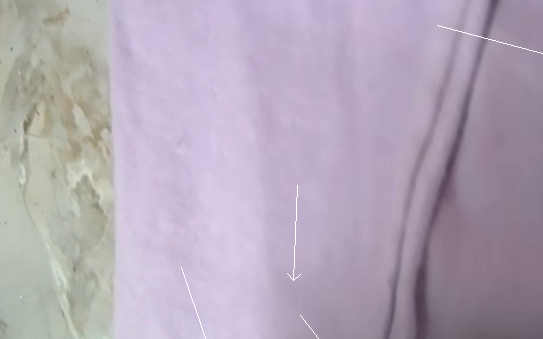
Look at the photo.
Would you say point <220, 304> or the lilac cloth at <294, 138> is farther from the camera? point <220, 304>
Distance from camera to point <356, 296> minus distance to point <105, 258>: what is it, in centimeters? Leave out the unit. -7.0
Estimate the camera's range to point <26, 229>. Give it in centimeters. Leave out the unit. 21.6
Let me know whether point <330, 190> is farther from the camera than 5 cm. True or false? True.
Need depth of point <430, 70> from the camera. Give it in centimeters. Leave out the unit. 9.0
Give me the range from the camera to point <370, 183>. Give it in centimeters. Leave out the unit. 10.1
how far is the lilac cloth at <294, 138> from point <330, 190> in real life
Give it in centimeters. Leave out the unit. 1.5
